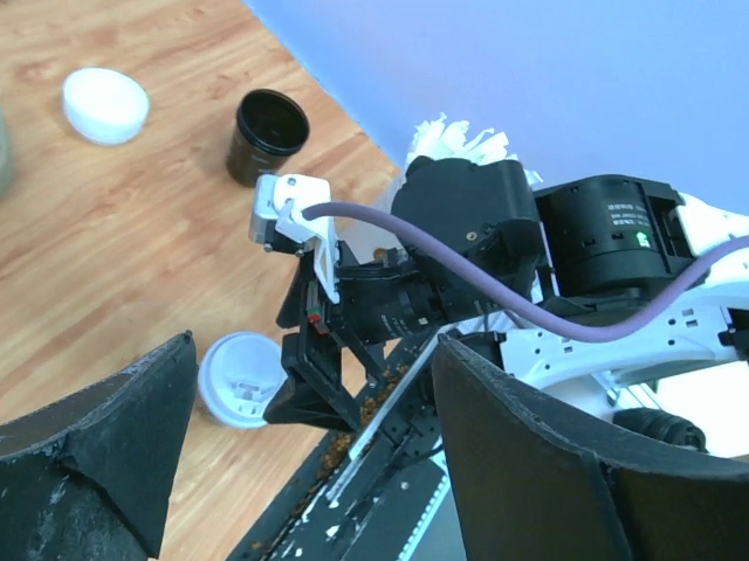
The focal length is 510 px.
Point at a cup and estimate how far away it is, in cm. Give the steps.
Pixel: (270, 117)
Edges: (227, 167), (293, 102)
Size in the image = √((293 - 227)² + (167 - 102)²) = 93 px
Physical size ≈ 11.5 cm
Depth = focal length × physical size / size in the image = 510 × 11.5 / 93 = 63.1 cm
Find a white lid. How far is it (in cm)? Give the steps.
Pixel: (104, 99)
Edges: (106, 69), (106, 145)
Size in the image = 145 - 69 = 76 px
Physical size ≈ 8.9 cm
Depth = focal length × physical size / size in the image = 510 × 8.9 / 76 = 59.7 cm
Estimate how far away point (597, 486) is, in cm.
6.2
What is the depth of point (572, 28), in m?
0.61
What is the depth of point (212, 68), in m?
0.73
